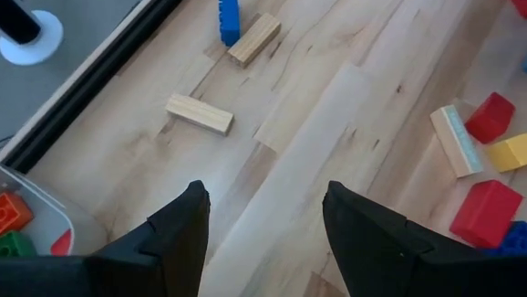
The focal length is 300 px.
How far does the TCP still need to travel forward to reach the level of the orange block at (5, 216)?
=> 16.1 cm
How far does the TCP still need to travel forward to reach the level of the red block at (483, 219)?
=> 14.0 cm
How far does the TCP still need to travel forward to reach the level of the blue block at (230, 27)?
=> 27.6 cm
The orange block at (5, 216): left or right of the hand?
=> left
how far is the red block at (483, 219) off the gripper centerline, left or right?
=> 22.2 cm right
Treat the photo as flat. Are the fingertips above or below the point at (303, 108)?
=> below
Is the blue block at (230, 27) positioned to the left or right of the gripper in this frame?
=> left
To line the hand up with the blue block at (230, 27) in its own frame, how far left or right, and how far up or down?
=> 2.0 cm left; 6.7 cm up
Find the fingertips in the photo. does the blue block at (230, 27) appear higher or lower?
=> higher
